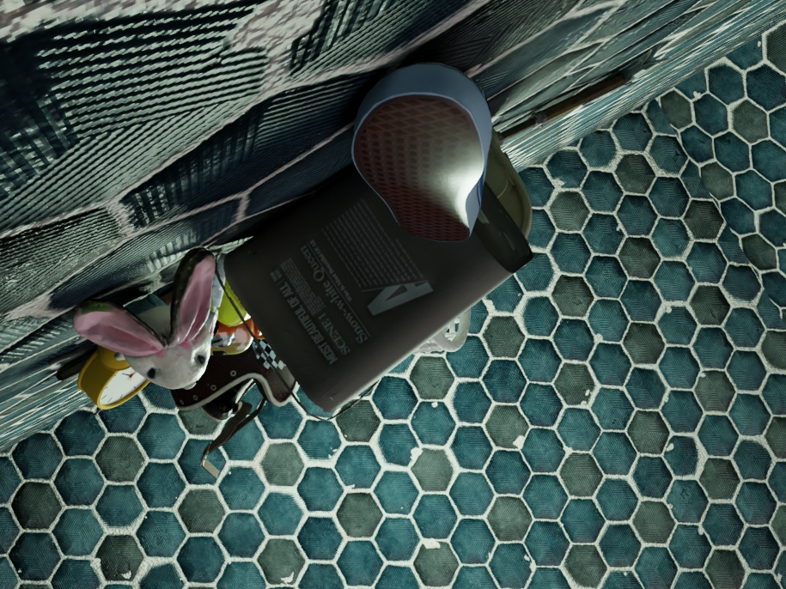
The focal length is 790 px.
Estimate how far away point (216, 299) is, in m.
0.830
